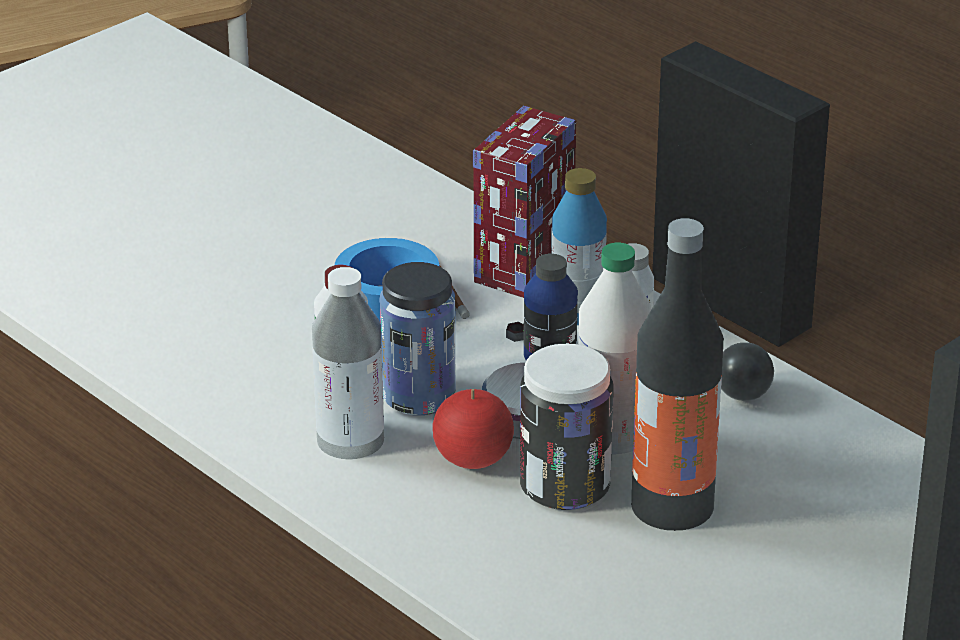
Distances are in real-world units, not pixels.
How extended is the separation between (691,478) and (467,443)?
213 millimetres

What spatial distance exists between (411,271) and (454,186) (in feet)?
1.33

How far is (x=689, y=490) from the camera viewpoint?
2.40 m

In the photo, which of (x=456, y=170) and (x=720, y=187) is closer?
(x=720, y=187)

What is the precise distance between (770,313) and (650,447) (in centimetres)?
164.9

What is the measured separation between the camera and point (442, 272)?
8.289 ft

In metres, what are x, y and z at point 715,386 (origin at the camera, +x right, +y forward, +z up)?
(0.207, 2.351, -0.059)

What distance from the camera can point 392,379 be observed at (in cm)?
255.0

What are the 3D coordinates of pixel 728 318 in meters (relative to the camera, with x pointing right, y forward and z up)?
(0.379, 4.077, 0.002)

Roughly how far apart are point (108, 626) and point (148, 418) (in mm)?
982

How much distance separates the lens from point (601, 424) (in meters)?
2.40

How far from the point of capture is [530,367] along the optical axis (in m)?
2.40

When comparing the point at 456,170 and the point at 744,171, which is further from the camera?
the point at 456,170

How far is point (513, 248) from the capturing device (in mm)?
2709

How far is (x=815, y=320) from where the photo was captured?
408.2cm

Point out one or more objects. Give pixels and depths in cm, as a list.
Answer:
- ball (746, 371): 255.1 cm

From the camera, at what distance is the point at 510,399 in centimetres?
253.1

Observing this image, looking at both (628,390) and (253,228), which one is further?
(253,228)
